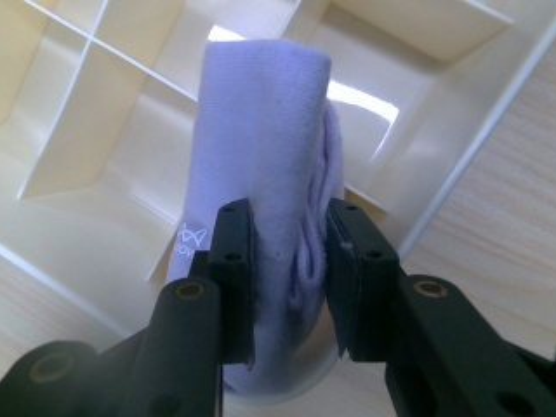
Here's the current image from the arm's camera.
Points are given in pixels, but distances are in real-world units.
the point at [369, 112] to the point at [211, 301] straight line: 12 centimetres
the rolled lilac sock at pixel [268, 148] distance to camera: 9 centimetres
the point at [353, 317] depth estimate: 8 centimetres
